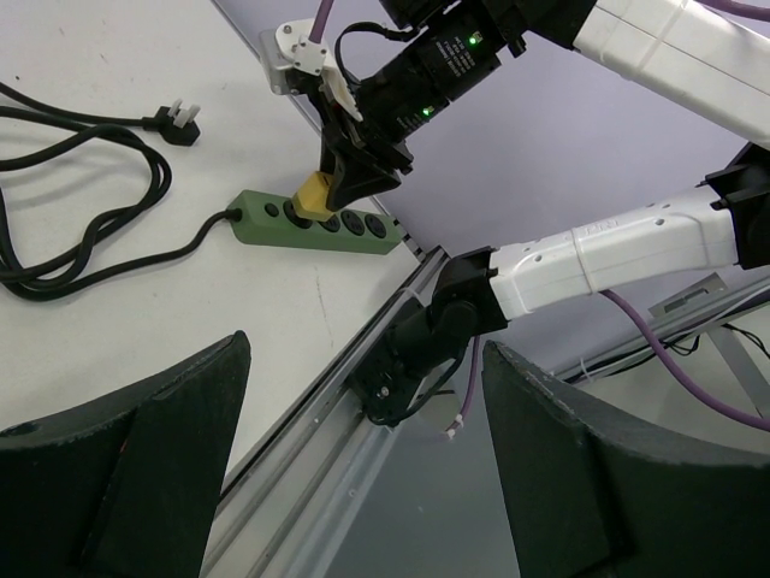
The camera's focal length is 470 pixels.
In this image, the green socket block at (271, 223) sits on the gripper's left.
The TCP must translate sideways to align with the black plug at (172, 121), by 20.4 cm to the left.
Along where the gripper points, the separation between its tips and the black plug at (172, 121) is 33.4 cm.
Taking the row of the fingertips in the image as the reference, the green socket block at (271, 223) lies above it.
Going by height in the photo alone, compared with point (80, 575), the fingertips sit higher.
